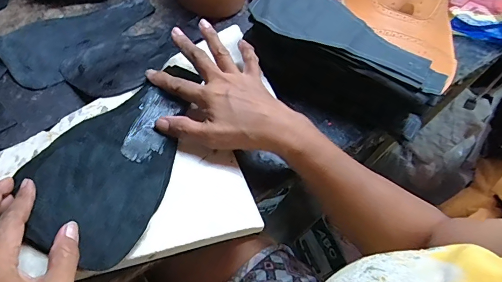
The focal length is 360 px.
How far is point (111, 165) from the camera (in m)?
0.346
